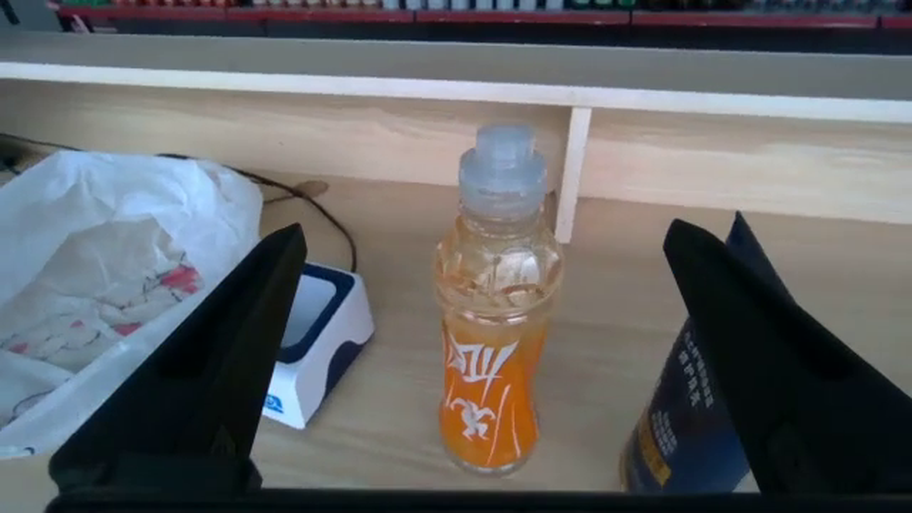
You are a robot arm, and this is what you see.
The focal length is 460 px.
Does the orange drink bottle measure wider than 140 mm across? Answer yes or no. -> No.
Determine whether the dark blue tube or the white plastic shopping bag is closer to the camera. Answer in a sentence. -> Checking the dark blue tube against the white plastic shopping bag, the one with less depth is the dark blue tube.
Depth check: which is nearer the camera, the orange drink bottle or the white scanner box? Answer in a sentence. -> Out of the orange drink bottle and the white scanner box, closest to the camera is the orange drink bottle.
